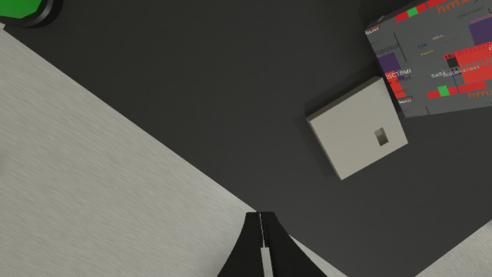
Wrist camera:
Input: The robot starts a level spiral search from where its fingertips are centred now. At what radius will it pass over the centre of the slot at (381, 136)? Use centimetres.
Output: 20.6
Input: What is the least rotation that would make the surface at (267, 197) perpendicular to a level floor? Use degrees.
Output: 90
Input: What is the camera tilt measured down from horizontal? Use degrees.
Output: 70
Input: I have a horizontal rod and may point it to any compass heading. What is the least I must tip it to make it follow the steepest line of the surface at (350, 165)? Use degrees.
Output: 0
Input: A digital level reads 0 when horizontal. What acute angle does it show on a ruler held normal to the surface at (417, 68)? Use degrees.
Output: 39
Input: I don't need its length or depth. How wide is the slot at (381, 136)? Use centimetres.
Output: 1.3
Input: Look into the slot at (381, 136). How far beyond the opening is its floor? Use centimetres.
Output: 1.0
